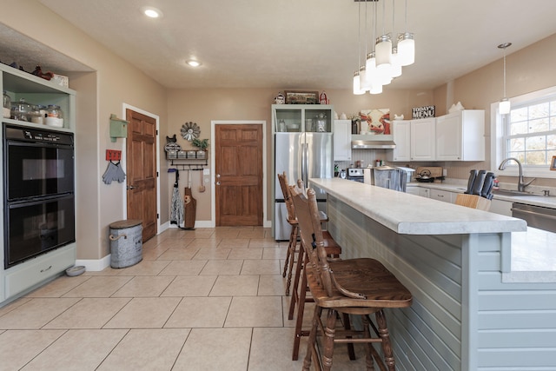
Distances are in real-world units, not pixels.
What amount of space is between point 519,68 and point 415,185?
6.97 feet

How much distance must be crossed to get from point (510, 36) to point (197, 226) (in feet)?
18.0

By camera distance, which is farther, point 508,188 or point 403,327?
point 508,188

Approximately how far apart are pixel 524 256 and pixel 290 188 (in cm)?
104

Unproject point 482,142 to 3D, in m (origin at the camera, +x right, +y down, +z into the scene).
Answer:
(3.17, -0.67, 4.39)

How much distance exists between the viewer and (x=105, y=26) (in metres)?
3.03

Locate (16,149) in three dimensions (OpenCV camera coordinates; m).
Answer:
(-2.34, -0.32, 2.53)

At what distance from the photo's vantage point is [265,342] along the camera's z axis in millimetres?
2012

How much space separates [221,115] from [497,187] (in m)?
4.68

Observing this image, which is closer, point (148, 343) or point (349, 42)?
point (148, 343)

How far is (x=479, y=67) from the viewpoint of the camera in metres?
4.38

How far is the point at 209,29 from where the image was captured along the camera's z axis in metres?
3.14

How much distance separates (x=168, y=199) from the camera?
5.54 metres

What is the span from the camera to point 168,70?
445cm

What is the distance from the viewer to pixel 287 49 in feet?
12.1

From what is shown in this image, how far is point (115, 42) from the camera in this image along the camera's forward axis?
3404 millimetres

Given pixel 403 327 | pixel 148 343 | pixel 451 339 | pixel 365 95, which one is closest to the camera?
pixel 451 339

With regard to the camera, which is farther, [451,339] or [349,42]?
[349,42]

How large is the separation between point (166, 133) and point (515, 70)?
5.59 meters

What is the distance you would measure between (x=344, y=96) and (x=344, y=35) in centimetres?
230

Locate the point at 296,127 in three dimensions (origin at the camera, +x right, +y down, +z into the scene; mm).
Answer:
(335, -1043, 5074)

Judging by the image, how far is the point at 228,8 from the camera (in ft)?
8.95

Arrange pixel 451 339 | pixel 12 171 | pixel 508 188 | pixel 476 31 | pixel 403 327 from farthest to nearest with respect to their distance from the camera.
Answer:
pixel 508 188
pixel 476 31
pixel 12 171
pixel 403 327
pixel 451 339
